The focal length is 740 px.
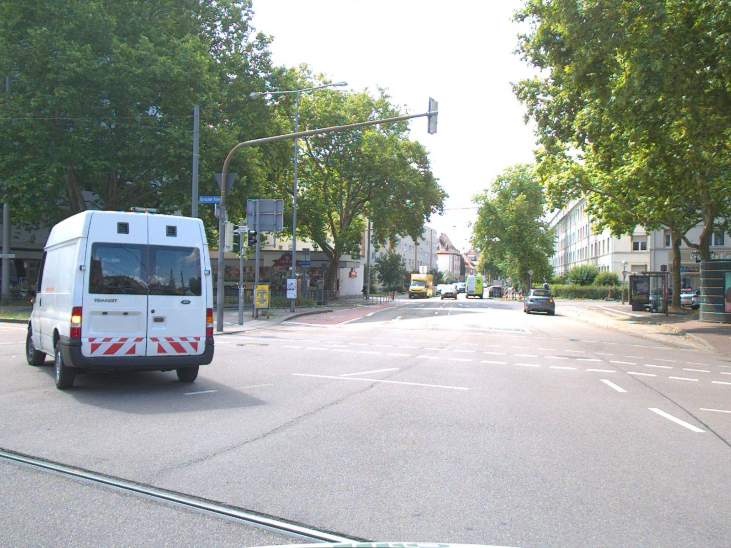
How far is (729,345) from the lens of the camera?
20.6m

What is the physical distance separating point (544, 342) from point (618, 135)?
13.7m

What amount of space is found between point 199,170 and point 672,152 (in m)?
22.4

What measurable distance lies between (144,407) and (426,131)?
12.1 m

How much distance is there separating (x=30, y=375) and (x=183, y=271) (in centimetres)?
303

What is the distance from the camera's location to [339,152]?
194ft

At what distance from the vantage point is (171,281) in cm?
1221

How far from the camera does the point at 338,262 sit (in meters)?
66.4

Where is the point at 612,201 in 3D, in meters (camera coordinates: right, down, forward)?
(16.87, -4.76, 50.67)

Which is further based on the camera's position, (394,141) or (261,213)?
(394,141)

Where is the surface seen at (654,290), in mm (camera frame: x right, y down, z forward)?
(19193, 1067, 49346)

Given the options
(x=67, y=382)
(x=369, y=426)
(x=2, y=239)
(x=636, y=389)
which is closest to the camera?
(x=369, y=426)

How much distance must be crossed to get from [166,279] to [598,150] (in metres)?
28.2

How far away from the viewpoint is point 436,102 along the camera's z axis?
19186 mm

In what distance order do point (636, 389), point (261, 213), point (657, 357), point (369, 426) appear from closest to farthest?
point (369, 426) < point (636, 389) < point (657, 357) < point (261, 213)

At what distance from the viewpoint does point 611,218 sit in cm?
5226

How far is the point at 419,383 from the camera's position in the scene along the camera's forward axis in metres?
10.9

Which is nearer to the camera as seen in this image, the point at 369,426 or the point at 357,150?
the point at 369,426

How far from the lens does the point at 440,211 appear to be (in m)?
61.4

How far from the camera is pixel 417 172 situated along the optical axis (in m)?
58.6

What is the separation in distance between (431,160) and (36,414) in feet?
174

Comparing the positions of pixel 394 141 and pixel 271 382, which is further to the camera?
pixel 394 141

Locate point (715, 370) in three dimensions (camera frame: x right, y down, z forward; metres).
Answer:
(6.57, 1.73, 14.00)
